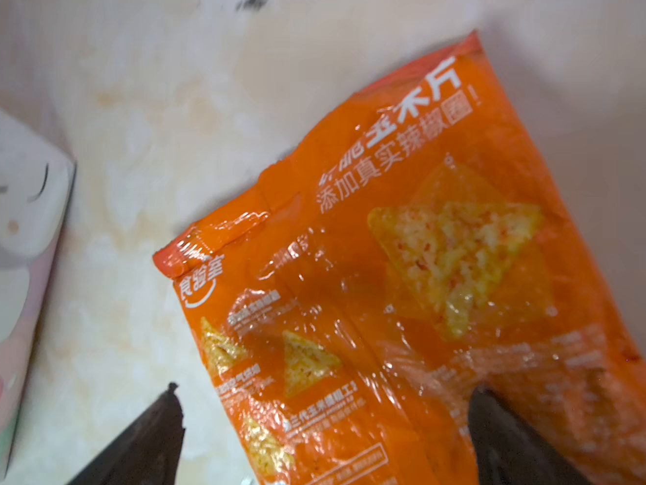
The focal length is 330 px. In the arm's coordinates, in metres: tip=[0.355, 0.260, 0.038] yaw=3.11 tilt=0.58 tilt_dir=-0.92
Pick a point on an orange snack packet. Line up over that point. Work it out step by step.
Orange snack packet: at (401, 255)
Going straight down, the gripper lands at: (332, 388)
Offset right in the picture ≈ 0.021 m
Offset up in the picture ≈ 0.041 m
Picture right, in the arm's axes = (cos(yaw), sin(yaw)) = (cos(3.11), sin(3.11)) = (-1.000, 0.032)
Picture up, in the arm's axes = (-sin(yaw), cos(yaw)) = (-0.032, -1.000)
Move = offset right × picture right + offset up × picture up = 0.021 × (-1.000, 0.032) + 0.041 × (-0.032, -1.000) = (-0.022, -0.040) m
Target = tip + move = (0.355, 0.260) + (-0.022, -0.040) = (0.333, 0.220) m
Distance to move = √((-0.022)² + (-0.040)²) = 0.046 m
Lined up before moving (within 0.02 m)? 0.046 ≥ 0.02, so no
